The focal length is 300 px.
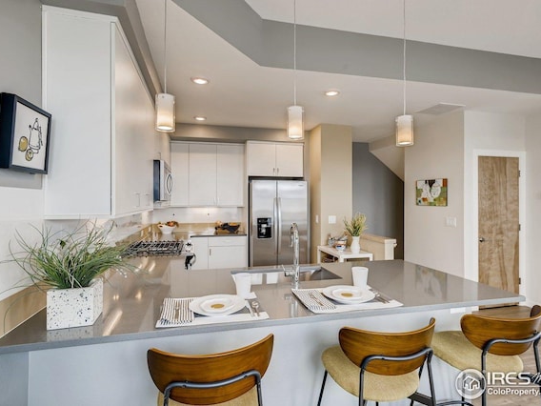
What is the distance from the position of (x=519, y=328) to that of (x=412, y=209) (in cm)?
336

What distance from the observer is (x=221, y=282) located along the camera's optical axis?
73.8 inches

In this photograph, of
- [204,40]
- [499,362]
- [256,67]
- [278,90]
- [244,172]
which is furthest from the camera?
[244,172]

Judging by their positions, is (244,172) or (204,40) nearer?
(204,40)

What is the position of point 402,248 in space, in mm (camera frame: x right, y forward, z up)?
(2654, 5984, -911)

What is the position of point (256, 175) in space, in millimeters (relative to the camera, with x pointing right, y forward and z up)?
(-216, 4584, 421)

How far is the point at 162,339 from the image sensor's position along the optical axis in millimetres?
1424

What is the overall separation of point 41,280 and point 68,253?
0.17 meters

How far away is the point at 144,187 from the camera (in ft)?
7.77

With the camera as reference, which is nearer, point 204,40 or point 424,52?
point 204,40

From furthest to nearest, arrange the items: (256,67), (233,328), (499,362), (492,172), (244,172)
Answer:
(244,172) → (492,172) → (256,67) → (499,362) → (233,328)

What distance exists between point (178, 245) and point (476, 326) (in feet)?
8.79

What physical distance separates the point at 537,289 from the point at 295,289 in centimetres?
398

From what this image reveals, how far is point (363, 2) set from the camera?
2.20 metres

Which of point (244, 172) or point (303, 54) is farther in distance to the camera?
point (244, 172)

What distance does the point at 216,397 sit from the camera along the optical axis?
107cm

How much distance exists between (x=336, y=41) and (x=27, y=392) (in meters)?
3.07

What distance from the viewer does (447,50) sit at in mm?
2871

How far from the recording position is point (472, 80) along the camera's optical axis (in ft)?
9.63

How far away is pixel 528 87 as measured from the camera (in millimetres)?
3113

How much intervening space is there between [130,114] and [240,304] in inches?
52.9

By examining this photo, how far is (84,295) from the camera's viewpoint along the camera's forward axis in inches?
47.1

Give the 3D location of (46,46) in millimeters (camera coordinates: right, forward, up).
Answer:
(-1080, 1412, 754)
